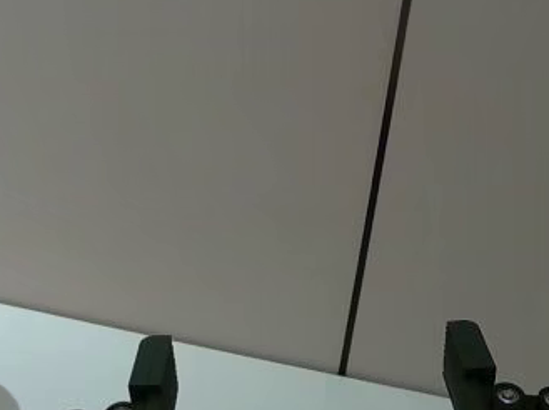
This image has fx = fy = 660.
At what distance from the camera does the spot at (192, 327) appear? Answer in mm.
Along the camera's viewing axis, the spot at (192, 327) is 411 mm out.

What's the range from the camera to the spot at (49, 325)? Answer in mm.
The distance between the lens and the spot at (49, 325) is 424 mm.

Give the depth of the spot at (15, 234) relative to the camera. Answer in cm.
The spot at (15, 234) appears at a camera distance of 41.0 cm.

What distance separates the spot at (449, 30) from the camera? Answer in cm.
From where the picture was taken, the spot at (449, 30) is about 30.0 cm away.

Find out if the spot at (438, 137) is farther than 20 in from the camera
no

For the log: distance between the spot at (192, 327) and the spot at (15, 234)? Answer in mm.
The spot at (192, 327) and the spot at (15, 234) sit about 123 mm from each other.

